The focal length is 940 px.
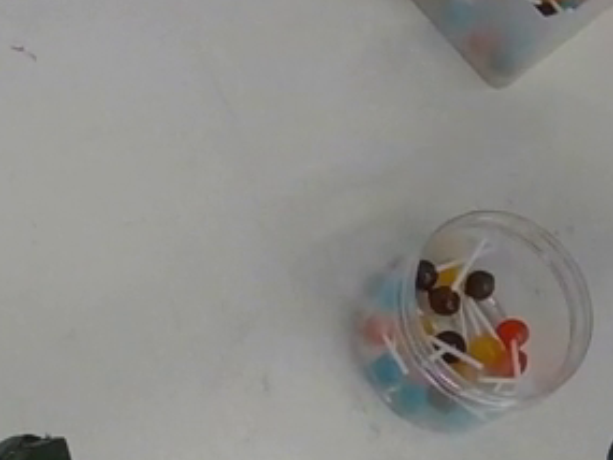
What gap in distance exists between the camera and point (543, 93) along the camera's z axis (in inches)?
20.04

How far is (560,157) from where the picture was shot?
495 millimetres

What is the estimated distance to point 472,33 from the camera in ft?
1.606

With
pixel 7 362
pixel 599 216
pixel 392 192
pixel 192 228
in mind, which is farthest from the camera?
pixel 599 216

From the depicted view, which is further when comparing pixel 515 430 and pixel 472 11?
pixel 472 11

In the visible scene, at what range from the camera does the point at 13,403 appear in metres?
0.365

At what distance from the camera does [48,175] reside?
16.14 inches

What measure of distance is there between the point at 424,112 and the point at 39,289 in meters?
0.210

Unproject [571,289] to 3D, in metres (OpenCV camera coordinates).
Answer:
(0.115, 0.026, 0.402)

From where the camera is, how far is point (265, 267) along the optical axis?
0.420 metres

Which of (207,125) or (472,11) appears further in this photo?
(472,11)

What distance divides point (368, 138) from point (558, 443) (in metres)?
0.172

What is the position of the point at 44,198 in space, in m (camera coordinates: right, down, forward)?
(-0.111, -0.012, 0.405)

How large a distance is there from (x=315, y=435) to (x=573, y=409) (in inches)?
5.14

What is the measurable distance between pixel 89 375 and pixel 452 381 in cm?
15.0

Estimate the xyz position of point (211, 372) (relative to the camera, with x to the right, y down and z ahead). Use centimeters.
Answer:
(-4.0, 6.1, 39.2)

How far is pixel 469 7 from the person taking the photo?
0.481 metres

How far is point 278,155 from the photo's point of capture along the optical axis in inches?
17.55

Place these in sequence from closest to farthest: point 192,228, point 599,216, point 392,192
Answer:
point 192,228, point 392,192, point 599,216

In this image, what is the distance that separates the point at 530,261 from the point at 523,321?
4.1 centimetres

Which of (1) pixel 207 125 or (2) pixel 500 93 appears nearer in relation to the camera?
(1) pixel 207 125

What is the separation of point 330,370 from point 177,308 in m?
0.072

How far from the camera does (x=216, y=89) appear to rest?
0.452m
